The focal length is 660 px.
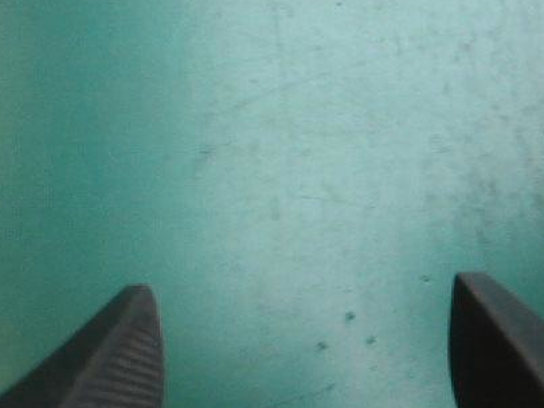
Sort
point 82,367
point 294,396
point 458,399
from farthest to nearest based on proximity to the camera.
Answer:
point 294,396
point 458,399
point 82,367

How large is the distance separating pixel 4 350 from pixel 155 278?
2.09 inches

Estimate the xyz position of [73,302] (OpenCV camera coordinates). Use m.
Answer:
(-0.068, 0.034, 0.236)

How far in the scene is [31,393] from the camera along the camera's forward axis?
3.35 inches

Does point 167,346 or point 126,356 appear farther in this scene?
point 167,346

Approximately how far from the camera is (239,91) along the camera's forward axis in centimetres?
26.1

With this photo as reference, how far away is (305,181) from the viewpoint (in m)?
0.254

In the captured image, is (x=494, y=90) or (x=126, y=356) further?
(x=494, y=90)

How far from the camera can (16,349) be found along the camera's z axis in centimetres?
23.1

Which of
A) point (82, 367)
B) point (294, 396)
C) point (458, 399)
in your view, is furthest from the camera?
point (294, 396)

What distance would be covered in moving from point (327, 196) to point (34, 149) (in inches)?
4.34

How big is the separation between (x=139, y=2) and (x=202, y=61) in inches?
1.44

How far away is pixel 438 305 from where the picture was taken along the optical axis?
0.806ft

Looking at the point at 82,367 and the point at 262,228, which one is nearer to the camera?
the point at 82,367

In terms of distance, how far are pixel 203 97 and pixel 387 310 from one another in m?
0.107

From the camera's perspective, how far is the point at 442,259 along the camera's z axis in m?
0.250

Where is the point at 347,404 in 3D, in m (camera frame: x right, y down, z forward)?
(0.026, 0.069, 0.235)

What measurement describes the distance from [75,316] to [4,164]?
62 mm

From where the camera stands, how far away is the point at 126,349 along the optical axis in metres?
0.100

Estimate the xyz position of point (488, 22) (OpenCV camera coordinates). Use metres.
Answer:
(0.093, -0.078, 0.277)

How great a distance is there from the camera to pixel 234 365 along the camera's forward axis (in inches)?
9.25

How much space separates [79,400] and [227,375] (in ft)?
0.508

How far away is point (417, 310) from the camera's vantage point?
0.803ft
